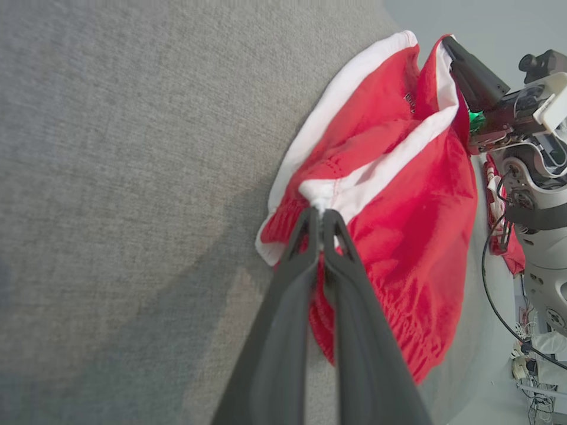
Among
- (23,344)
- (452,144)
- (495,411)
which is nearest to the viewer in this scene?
(23,344)

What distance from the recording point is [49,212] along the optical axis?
0.284 feet

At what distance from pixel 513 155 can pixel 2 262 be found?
343 mm

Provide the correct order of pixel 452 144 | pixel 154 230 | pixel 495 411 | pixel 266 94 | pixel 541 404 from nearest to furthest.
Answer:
pixel 154 230, pixel 266 94, pixel 452 144, pixel 495 411, pixel 541 404

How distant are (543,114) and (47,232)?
11.69 inches

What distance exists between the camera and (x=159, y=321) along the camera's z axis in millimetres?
104

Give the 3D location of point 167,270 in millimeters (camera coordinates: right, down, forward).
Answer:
(-41, 21, 107)

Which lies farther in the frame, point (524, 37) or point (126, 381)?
point (524, 37)

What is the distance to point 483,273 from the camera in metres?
0.370

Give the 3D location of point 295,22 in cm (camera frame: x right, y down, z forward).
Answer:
(0.7, -11.4, 16.6)

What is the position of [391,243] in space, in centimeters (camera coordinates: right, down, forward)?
(6.6, 1.9, 17.2)

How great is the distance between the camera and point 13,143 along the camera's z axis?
8.2cm

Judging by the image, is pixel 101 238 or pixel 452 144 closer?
pixel 101 238

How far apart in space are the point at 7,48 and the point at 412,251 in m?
0.194

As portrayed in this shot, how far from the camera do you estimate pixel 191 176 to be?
115mm

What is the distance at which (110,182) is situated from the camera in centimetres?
9.7

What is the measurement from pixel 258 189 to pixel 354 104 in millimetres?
92

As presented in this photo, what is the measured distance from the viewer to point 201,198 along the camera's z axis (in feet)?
0.382

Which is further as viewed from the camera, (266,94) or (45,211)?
(266,94)

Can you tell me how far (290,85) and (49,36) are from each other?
0.339 feet

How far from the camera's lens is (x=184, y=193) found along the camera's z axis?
4.42 inches

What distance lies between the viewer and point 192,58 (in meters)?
0.119

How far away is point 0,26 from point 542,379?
2540 mm
